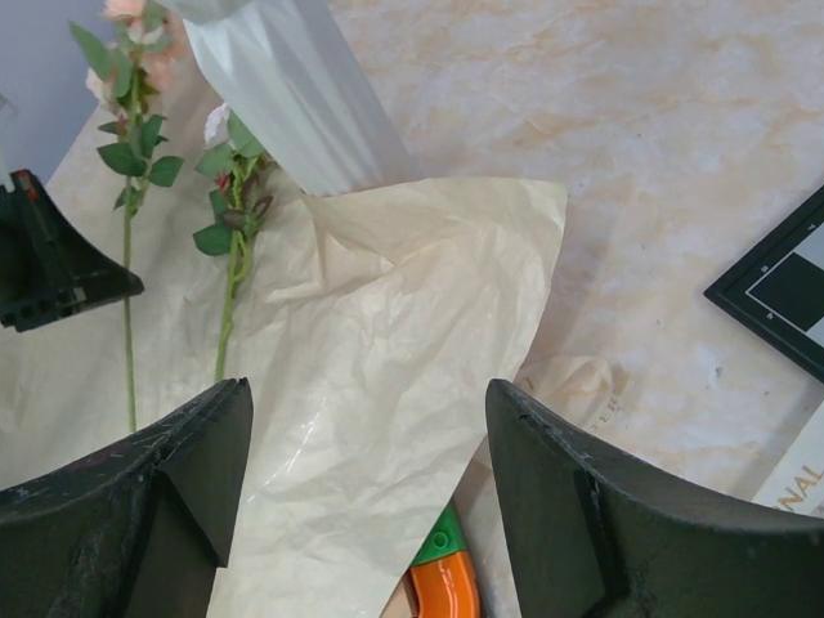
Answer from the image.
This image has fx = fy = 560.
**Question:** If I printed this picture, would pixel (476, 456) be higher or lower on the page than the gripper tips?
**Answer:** Lower.

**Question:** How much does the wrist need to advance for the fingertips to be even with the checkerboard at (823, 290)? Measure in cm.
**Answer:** Around 12.3 centimeters.

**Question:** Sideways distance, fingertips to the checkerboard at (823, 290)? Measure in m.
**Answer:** Right 0.248 meters.

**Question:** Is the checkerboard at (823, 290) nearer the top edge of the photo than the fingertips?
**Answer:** Yes.

